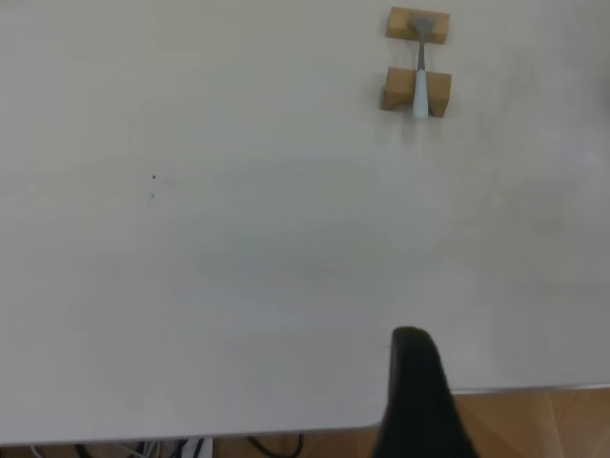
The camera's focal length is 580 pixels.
Q: The spoon located at (418, 82): more than 70 centimetres from the lens or not? (yes/no)
A: no
Q: For this image, determine the depth of the spot at pixel (378, 324). I need it in cm. Round it. Write numbers in words.
A: forty-eight centimetres
Q: Depth reading at the spot at pixel (383, 15), in cm? Round it. Write numbers in words.
A: sixty-two centimetres
Q: The spot at pixel (59, 270) closer than 82 centimetres to the lens? (yes/no)
A: yes
Q: What is the depth value of the spot at pixel (231, 324), in cm? Round it. Write numbers in words.
A: forty-eight centimetres
Q: what depth is the spot at pixel (508, 439) at
I need it in cm. Round it. Write numbers in words.
A: one hundred twenty-three centimetres
Q: Tell me the distance between the spoon located at (418, 82) and the spot at pixel (231, 324). I need it in cm. Round it. Write numbers in words.
A: twenty-eight centimetres
